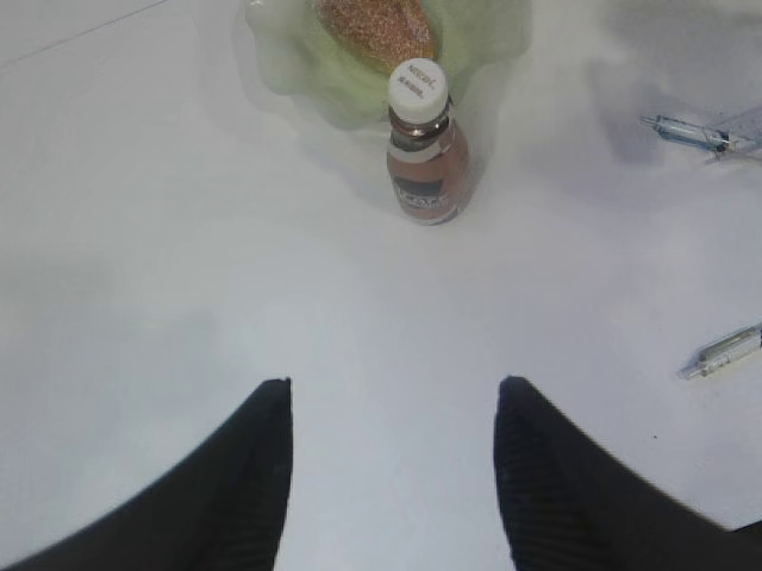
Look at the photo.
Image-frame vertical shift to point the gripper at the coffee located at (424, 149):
Up
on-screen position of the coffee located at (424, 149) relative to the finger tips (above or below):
Above
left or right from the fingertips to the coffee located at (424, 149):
Right
